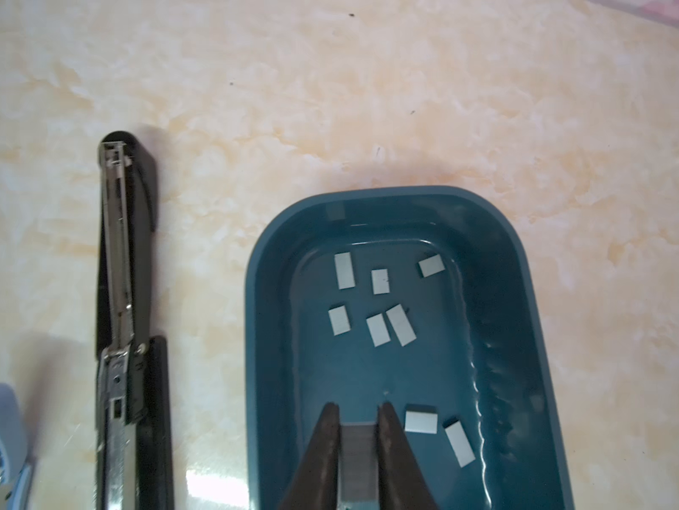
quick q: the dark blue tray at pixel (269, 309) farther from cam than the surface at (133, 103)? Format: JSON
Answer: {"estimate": false}
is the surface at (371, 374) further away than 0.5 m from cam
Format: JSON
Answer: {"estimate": false}
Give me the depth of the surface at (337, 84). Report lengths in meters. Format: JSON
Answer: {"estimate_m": 0.255}
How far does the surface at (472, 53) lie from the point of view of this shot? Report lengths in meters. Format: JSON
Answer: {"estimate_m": 0.264}
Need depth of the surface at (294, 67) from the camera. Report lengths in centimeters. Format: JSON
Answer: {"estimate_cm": 25.6}
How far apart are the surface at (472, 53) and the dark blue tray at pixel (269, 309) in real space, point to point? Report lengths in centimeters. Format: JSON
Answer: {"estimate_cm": 28.4}
